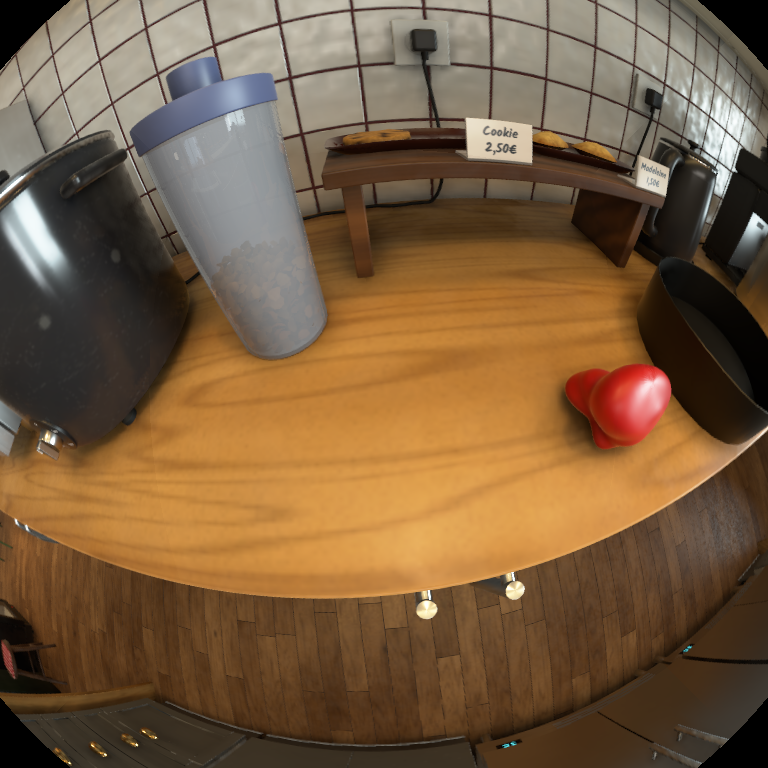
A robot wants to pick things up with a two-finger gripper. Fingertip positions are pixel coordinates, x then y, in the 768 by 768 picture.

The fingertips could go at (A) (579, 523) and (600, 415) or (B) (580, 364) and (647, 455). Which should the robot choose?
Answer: B

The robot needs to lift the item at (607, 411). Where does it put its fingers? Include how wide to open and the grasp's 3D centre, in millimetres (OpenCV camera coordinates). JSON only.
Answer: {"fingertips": [[619, 362], [623, 458]], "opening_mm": 82, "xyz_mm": [169, 16, 164]}

